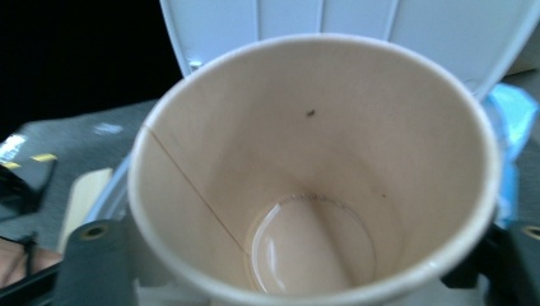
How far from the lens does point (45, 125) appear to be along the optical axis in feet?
5.072

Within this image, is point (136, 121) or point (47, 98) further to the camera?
point (136, 121)

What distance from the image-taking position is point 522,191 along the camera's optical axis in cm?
116.2

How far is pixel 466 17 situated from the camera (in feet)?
0.381

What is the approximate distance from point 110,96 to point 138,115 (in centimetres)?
23.8

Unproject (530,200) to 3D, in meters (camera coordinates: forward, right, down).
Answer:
(1.130, 1.071, 0.198)

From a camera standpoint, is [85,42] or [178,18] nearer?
[178,18]

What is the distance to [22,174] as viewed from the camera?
131.7cm

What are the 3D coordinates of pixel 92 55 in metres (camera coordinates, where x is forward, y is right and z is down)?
(1.139, -0.735, -0.402)

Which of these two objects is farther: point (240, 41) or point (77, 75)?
point (77, 75)

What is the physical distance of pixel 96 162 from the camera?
53.13 inches

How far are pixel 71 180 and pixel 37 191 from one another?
0.142 m

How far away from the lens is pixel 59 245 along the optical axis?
108.7cm

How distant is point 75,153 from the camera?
1.394 metres

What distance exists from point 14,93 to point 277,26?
152.8 cm

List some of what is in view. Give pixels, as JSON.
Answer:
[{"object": "cup", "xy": [312, 177]}]

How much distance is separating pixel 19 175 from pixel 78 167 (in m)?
0.267

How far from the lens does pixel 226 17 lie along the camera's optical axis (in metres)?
0.147
